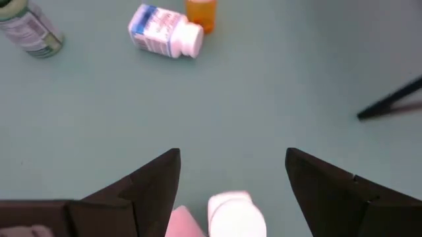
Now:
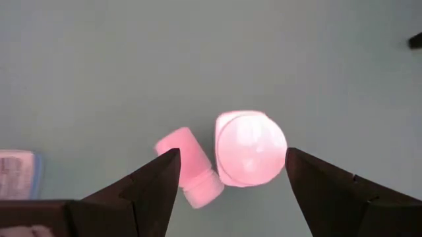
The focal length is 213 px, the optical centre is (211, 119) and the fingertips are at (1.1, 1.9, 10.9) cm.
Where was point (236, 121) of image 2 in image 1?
[224, 207]
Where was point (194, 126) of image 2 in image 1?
[191, 204]
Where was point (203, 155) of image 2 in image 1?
[200, 233]
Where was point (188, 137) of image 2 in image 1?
[186, 217]
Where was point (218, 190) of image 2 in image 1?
out of view
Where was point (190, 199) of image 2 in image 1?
out of view
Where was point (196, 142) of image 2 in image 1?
[193, 220]
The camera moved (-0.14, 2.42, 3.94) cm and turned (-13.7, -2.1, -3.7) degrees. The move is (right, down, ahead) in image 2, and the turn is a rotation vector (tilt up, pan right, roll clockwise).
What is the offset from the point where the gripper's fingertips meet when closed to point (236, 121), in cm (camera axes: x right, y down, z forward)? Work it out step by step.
Match in image 1: (224, 207)
Lens distortion: small
Corrected for the turn = (224, 207) rotated by (13.7, 2.1, 3.7) degrees = (227, 153)
Shift in y = 153 − 121 = 32 px
Pixels from centre = 153 − 119 = 34 px
Depth = (focal length × move down − pixels from centre × move ahead) / shift = (213 × 2.42 − 34 × 3.94) / 32 = (515.46 − 133.96) / 32 = 381.5 / 32 = 11.9 cm
Right of the camera = (x − centre x) × depth / focal length = (236 − 211) × 11.9 / 213 = 1.4 cm
Down from the camera = (y − centre y) × depth / focal length = (121 − 119) × 11.9 / 213 = 0.1 cm
Offset = (right, down, depth) − fingertips = (1.4, 0.1, 11.9) − (1.1, 1.9, 10.9) = (0.3, -1.8, 1.0) cm
Between the fingers? no
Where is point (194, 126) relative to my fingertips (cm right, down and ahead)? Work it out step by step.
Match in image 1: (191, 204)
Lens distortion: small, but there's too little parallax to triangulate reliably
Estimated depth ≈ 19.9 cm
Right of the camera = (x − centre x) × depth / focal length = (194 − 211) × 19.9 / 213 = -1.6 cm
Down from the camera = (y − centre y) × depth / focal length = (126 − 119) × 19.9 / 213 = 0.7 cm
Offset = (right, down, depth) − fingertips = (-1.6, 0.7, 19.9) − (1.1, 1.9, 10.9) = (-2.7, -1.2, 9.0) cm
Between the fingers? no
